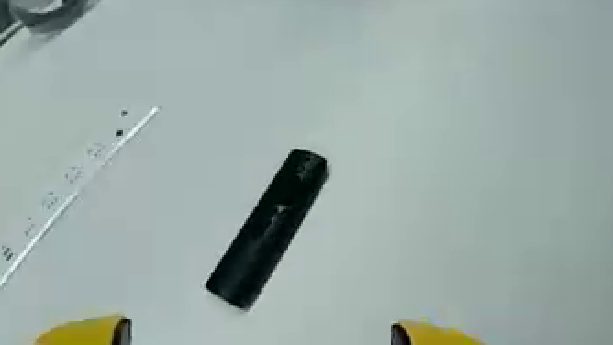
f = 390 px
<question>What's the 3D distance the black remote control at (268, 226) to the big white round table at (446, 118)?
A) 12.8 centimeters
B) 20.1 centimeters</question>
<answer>B</answer>
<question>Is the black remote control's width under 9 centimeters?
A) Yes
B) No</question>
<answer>A</answer>
